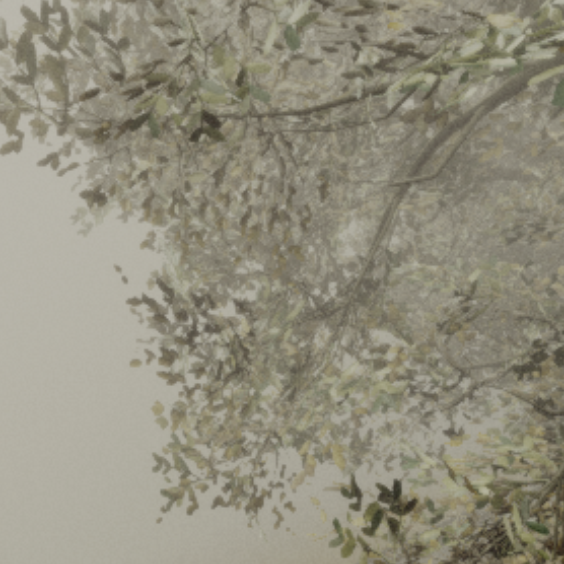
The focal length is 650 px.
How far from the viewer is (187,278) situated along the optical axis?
851 cm

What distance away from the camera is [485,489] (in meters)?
6.02

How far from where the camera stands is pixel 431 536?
6652 millimetres

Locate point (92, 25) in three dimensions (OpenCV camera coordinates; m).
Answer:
(-1.46, -1.89, 4.94)

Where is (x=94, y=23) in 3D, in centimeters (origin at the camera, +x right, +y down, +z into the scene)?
(-144, -189, 491)

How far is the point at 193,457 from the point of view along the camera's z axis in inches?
291

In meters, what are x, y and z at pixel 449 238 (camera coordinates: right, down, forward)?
(3.26, -0.77, 14.94)

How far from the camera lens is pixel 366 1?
4.05 metres

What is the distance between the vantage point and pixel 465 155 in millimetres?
10875

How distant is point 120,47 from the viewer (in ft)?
16.6

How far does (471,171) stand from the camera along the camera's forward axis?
1080 centimetres
